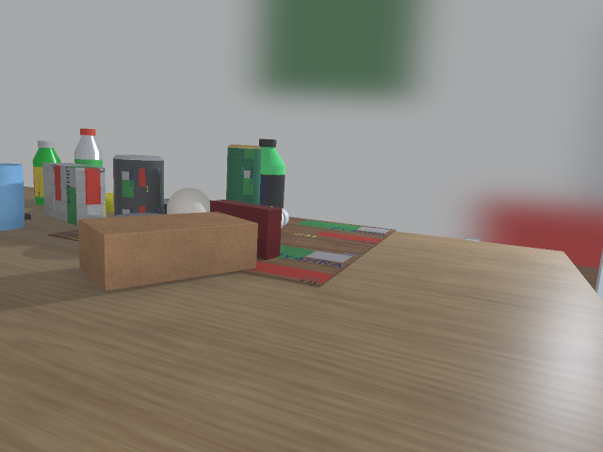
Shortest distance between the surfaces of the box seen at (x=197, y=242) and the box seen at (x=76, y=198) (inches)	9.7 inches
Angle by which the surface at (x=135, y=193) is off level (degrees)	90°
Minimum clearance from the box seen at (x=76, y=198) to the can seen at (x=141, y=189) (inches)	1.3 inches
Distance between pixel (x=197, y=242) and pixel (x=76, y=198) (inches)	13.3 inches
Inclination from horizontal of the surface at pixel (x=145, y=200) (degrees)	90°
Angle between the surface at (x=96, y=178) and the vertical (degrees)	0°
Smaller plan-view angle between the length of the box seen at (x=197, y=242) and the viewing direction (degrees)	49°
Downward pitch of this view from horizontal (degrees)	10°
